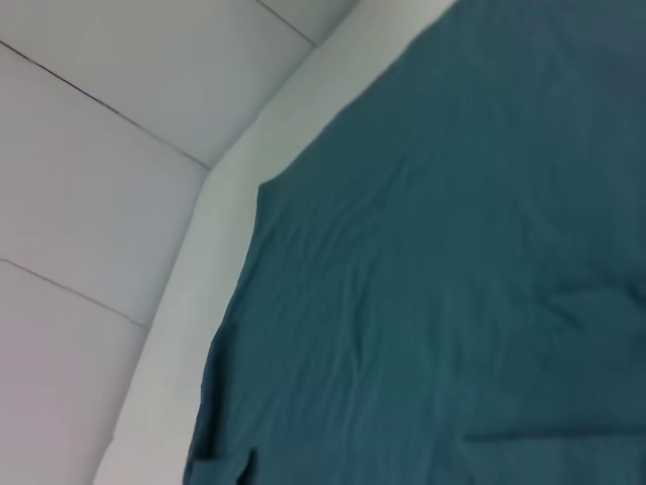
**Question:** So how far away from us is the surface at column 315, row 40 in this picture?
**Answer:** Approximately 1.003 meters.

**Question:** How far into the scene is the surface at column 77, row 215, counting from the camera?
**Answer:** The surface at column 77, row 215 sits about 1.068 meters away.

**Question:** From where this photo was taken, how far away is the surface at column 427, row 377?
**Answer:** That's 0.357 meters.

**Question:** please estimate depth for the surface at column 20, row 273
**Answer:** Looks like 0.970 meters.

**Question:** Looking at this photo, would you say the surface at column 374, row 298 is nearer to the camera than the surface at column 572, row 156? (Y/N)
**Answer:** N

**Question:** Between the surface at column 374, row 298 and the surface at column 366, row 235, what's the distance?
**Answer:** Straight line: 0.080 meters.

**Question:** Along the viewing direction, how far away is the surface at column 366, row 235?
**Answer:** 0.519 meters.

